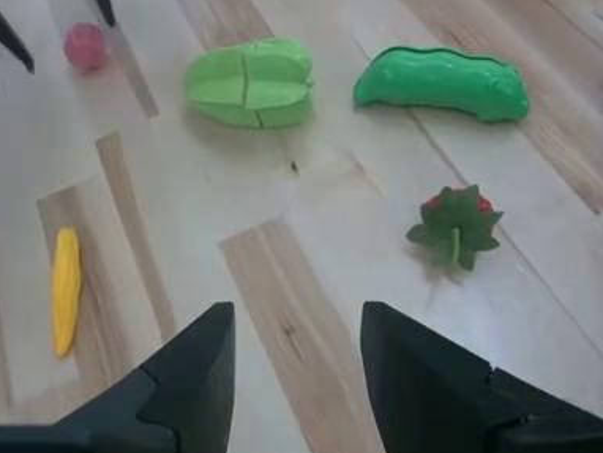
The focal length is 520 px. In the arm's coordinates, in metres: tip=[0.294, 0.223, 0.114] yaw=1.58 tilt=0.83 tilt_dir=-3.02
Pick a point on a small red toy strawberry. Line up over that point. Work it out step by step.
Small red toy strawberry: pixel (461, 217)
Spot straight below the gripper: (312, 410)
Offset right in the picture ≈ 0.072 m
Offset up in the picture ≈ 0.079 m
Picture right, in the arm's axes = (cos(yaw), sin(yaw)) = (cos(1.58), sin(1.58)) = (-0.009, 1.000)
Picture up, in the arm's axes = (-sin(yaw), cos(yaw)) = (-1.000, -0.009)
Move = offset right * picture right + offset up * picture up = 0.072 * (-0.009, 1.000) + 0.079 * (-1.000, -0.009) = (-0.080, 0.071) m
Target = tip + move = (0.294, 0.223) + (-0.080, 0.071) = (0.214, 0.294) m
Distance to move = sqrt((-0.080)^2 + 0.071^2) = 0.107 m
Lined up to begin with (within 0.02 m)? 0.107 >= 0.02, so no
